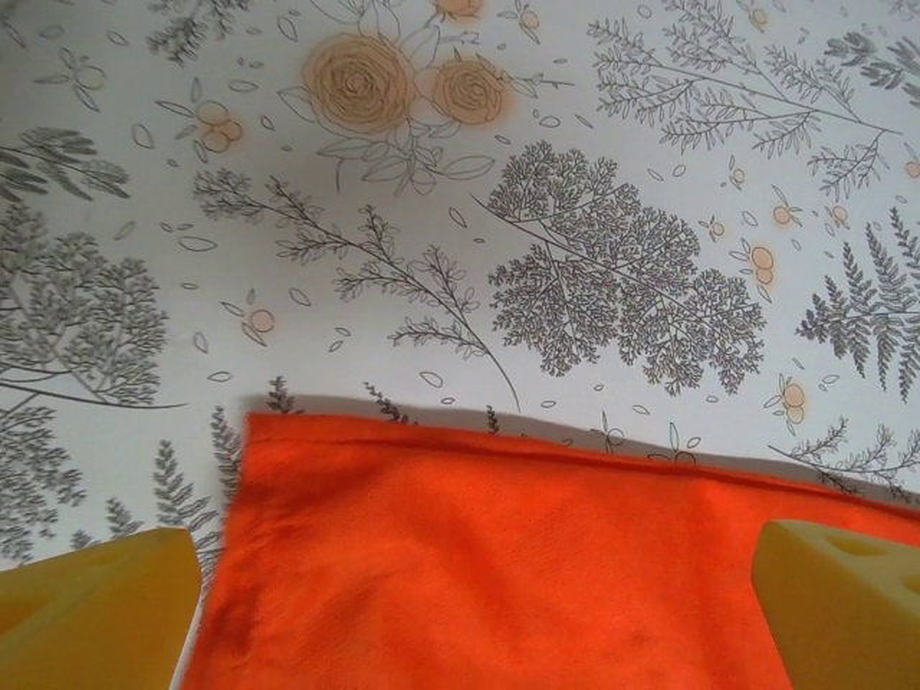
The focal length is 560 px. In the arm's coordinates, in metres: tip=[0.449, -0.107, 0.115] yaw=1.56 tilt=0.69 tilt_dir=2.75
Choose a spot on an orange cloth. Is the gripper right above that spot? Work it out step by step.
Orange cloth: pixel (400, 557)
Going straight down, the gripper lands at: (394, 505)
Gap right in the picture ≈ 0.003 m
Gap up in the picture ≈ -0.016 m
Picture right, in the arm's axes = (cos(yaw), sin(yaw)) = (cos(1.56), sin(1.56)) = (0.011, 1.000)
Picture up, in the arm's axes = (-sin(yaw), cos(yaw)) = (-1.000, 0.011)
Move = gap right × picture right + gap up × picture up = 0.003 × (0.011, 1.000) + (-0.016) × (-1.000, 0.011) = (0.016, 0.003) m
Goal = tip + move = (0.449, -0.107) + (0.016, 0.003) = (0.465, -0.104) m
Length of the move = √(0.016² + 0.003²) = 0.016 m
Lined up (within 0.02 m)? 0.016 < 0.02, so yes
